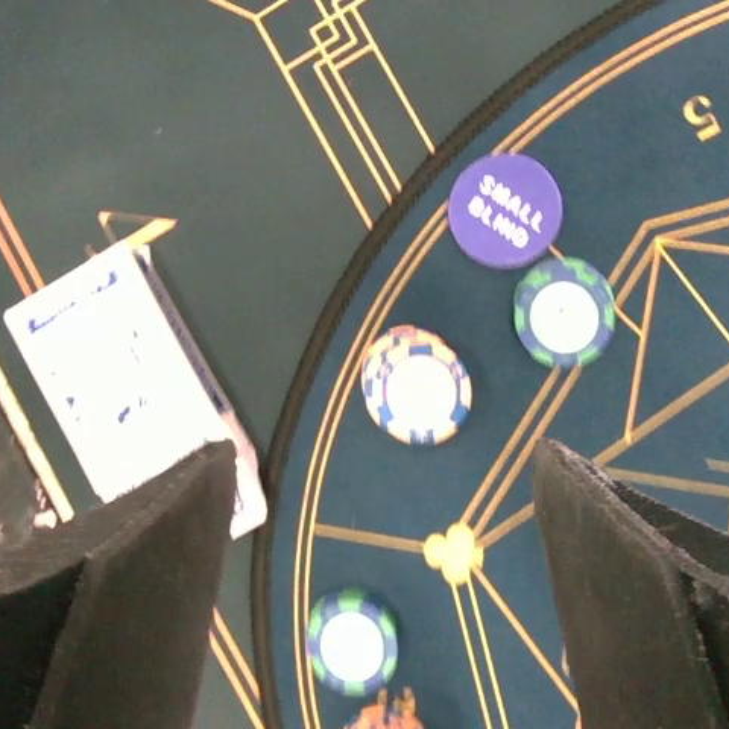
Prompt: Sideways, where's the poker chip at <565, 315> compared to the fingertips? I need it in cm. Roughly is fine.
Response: 7 cm right, roughly.

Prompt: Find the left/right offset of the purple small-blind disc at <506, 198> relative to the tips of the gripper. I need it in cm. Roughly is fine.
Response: 5 cm right or so.

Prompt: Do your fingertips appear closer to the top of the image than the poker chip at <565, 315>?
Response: No.

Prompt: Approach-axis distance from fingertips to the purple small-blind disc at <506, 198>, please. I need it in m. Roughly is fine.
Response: 0.16 m forward.

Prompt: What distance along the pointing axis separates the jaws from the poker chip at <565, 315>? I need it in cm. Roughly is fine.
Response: Approx. 12 cm.

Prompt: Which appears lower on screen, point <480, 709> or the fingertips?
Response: Point <480, 709> is lower in the frame.

